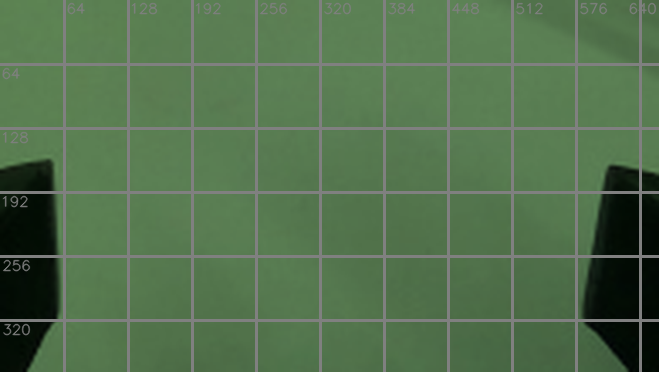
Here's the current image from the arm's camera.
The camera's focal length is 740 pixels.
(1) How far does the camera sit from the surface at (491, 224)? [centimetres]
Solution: 16 centimeters.
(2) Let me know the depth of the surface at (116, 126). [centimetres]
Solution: 18 centimeters.
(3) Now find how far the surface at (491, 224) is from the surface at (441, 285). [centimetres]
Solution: 2 centimeters.
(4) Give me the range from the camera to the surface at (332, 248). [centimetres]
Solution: 16 centimeters.
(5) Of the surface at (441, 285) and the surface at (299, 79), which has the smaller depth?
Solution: The surface at (441, 285).
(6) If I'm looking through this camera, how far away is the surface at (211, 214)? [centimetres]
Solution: 16 centimeters.
